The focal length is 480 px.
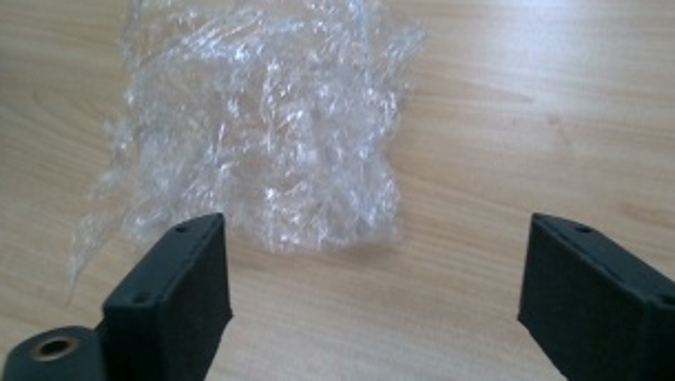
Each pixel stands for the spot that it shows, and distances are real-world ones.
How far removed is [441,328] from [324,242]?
5.0cm

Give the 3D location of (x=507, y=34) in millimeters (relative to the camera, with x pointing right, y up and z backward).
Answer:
(86, 79, -248)

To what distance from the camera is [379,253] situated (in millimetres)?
168

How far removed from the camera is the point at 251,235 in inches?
6.88

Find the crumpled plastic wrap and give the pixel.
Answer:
[253,120]

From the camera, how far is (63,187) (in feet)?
0.640

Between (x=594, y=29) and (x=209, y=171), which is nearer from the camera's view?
(x=209, y=171)

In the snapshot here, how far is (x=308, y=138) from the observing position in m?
0.191

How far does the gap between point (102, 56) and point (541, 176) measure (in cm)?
22.1

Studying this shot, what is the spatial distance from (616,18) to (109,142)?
0.840 ft

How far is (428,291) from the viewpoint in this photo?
0.158 metres

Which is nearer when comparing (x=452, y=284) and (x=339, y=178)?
(x=452, y=284)

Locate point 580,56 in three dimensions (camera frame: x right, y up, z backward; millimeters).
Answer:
(116, 64, -234)

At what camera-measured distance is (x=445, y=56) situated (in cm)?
23.9

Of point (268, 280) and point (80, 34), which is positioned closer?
point (268, 280)

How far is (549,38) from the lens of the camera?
0.245 meters

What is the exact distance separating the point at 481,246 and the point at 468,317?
0.028 m

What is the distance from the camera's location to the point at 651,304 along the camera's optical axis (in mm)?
65
